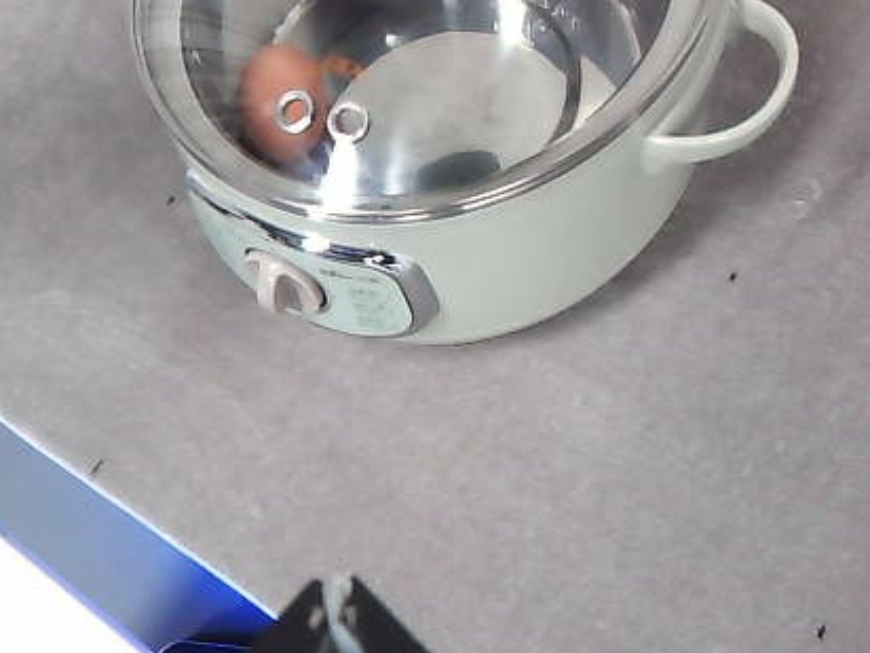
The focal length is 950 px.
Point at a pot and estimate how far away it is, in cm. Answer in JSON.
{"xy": [488, 254], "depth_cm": 37.2}
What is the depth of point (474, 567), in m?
0.439
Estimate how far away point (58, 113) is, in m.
0.581
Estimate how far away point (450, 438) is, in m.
0.461
